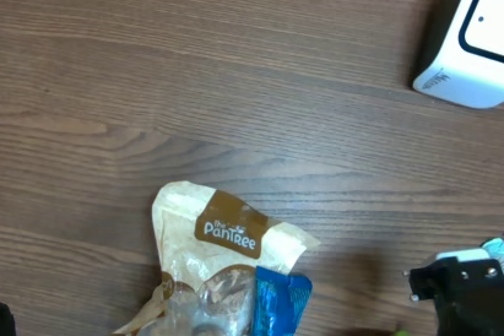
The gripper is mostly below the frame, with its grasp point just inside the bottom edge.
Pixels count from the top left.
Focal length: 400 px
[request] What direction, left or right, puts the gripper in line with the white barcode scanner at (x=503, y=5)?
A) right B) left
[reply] A)
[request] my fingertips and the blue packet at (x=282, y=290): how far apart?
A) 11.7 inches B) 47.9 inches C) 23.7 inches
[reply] A)
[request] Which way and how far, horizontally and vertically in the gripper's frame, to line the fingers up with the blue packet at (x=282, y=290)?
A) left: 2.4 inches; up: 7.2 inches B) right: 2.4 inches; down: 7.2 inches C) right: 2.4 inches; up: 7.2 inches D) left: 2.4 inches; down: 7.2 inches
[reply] B)
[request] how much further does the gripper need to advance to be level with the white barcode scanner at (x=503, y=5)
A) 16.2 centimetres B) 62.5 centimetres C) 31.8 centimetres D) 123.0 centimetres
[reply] C)
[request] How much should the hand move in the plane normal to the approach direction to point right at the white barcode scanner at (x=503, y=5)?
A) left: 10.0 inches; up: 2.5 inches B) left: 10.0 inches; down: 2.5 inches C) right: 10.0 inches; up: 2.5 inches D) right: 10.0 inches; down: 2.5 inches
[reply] C)
